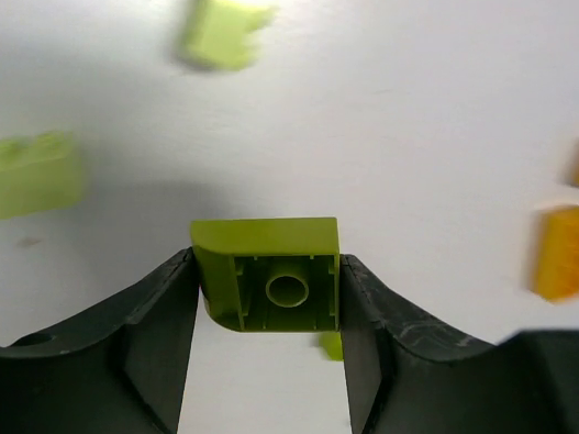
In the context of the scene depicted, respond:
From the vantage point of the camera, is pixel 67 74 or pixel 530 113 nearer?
pixel 67 74

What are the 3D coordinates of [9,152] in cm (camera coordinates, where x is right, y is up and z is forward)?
(-11.4, 2.6, 17.3)

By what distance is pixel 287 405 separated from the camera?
29.2 cm

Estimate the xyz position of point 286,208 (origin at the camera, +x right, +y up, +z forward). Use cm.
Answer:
(-0.2, 0.5, 23.5)

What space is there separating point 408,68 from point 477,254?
14.6 centimetres

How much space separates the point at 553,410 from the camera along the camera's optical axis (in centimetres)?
3.6

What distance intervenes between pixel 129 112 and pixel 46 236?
69 mm

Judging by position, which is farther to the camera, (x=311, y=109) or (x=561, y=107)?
(x=561, y=107)

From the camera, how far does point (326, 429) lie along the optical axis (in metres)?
0.316

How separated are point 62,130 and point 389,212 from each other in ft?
0.589

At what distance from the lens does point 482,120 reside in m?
0.260

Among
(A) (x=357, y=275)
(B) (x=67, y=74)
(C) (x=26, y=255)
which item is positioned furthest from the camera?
(C) (x=26, y=255)

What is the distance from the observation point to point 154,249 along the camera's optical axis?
217 millimetres

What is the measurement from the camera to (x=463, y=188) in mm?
275

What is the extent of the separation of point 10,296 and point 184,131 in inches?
4.44

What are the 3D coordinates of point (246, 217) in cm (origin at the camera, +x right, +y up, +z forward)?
(-2.3, 0.0, 22.8)

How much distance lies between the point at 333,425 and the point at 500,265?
0.170 m

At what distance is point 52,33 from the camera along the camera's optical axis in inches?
6.58

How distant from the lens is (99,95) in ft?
0.595

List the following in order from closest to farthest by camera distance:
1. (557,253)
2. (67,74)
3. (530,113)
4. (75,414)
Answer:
(75,414) → (67,74) → (530,113) → (557,253)

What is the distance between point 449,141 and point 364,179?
5.9 cm

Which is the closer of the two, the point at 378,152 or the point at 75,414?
the point at 75,414

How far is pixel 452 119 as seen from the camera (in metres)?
0.251
